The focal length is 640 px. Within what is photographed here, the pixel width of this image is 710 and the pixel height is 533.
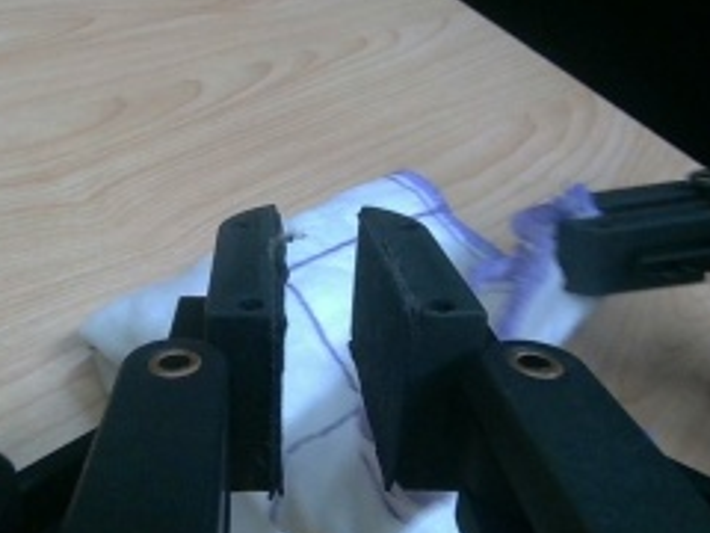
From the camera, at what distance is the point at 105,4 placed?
311mm

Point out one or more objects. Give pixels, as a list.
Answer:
- cloth (326, 318)

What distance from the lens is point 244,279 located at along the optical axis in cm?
7.9

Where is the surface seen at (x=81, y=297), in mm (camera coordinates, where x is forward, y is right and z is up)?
(194, -87, -10)

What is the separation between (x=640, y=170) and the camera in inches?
15.91

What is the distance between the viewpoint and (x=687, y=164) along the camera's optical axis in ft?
1.422

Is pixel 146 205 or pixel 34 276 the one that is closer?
pixel 34 276

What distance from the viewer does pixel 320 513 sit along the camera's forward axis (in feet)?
0.492

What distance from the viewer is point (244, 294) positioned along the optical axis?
0.076 meters

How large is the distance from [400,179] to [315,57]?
0.439 feet

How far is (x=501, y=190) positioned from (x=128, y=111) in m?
0.184

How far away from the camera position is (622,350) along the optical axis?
0.931ft

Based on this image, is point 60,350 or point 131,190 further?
point 131,190

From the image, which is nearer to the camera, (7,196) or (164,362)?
(164,362)

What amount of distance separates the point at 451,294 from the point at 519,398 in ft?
0.052

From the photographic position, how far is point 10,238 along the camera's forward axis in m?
0.197

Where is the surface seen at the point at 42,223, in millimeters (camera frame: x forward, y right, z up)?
(206, -107, 15)

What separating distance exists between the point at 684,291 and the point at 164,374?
318 millimetres
